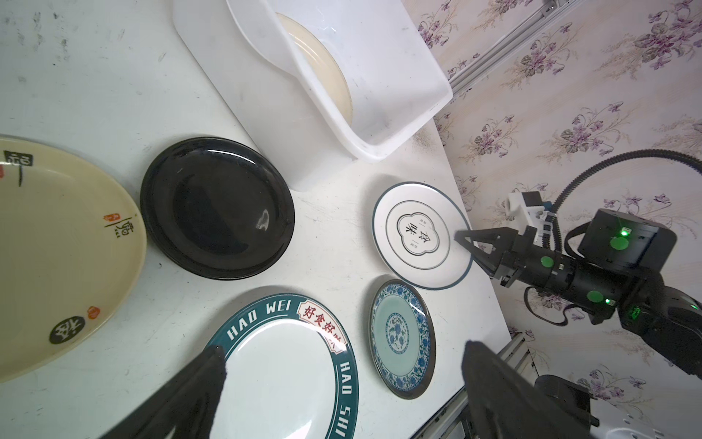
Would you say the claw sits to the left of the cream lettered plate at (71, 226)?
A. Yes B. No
B. No

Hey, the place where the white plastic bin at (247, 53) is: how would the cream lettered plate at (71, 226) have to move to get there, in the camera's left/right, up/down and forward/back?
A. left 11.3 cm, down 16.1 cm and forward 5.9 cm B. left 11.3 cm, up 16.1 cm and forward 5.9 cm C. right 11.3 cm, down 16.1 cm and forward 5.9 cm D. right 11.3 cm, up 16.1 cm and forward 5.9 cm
D. right 11.3 cm, up 16.1 cm and forward 5.9 cm

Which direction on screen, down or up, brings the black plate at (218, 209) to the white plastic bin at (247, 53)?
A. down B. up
B. up

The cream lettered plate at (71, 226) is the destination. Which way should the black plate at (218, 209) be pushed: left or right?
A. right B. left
B. left

